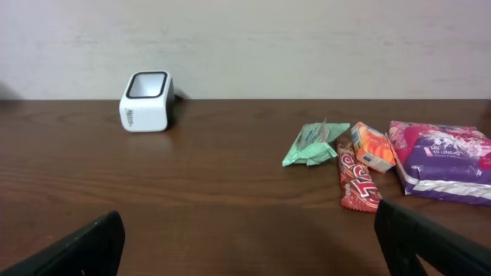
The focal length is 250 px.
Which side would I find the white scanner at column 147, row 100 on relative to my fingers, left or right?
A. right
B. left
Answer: B
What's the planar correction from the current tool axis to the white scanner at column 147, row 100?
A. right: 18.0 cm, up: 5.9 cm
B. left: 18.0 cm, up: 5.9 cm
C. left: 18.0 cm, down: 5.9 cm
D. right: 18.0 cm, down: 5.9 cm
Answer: C
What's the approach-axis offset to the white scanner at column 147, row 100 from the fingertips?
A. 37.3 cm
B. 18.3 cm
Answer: A
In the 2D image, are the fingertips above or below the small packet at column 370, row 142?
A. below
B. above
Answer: A
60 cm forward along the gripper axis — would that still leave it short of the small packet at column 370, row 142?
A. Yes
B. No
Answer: B
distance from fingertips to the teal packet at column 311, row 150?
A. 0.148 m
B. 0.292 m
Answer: B
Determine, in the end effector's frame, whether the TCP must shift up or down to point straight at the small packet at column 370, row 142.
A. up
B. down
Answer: B
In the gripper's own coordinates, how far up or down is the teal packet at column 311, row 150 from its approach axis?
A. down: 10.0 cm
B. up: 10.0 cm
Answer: A
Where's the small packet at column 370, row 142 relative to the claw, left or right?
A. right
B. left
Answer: A
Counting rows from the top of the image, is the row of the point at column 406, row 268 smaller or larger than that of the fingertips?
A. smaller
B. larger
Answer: B
